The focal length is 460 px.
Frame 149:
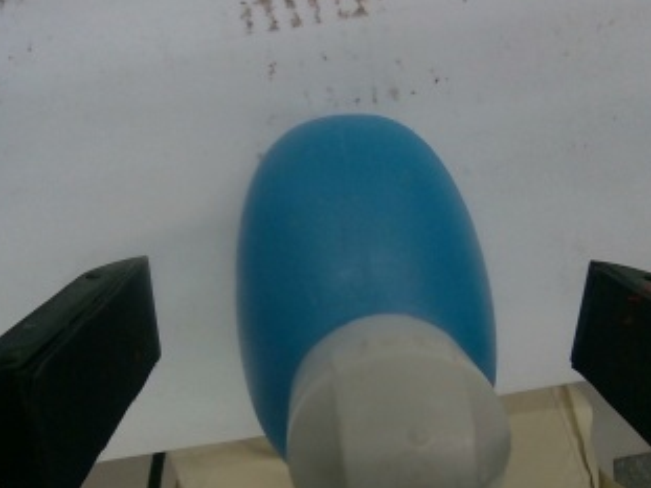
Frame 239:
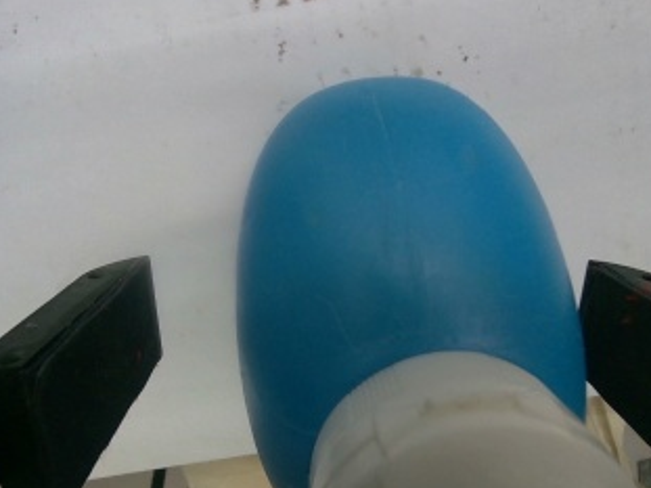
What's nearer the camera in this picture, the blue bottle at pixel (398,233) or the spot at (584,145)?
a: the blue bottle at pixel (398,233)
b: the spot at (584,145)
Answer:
a
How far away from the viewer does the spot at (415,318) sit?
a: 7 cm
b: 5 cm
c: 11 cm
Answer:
a
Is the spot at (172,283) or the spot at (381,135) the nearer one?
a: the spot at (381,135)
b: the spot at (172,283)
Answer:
a
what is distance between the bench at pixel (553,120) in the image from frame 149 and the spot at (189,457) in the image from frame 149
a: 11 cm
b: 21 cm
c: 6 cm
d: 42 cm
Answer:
d
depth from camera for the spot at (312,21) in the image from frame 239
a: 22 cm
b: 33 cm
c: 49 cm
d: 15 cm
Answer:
a
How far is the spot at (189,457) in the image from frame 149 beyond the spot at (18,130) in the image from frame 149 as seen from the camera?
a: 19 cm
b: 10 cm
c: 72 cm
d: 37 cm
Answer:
a
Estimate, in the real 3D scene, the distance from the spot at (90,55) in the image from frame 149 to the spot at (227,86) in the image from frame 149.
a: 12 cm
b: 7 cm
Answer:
b
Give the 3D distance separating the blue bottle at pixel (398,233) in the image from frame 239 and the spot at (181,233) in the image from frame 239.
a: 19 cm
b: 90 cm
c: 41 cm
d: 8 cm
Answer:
a
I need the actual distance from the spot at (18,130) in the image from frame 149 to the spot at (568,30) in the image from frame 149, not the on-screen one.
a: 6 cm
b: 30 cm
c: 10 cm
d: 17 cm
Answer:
b
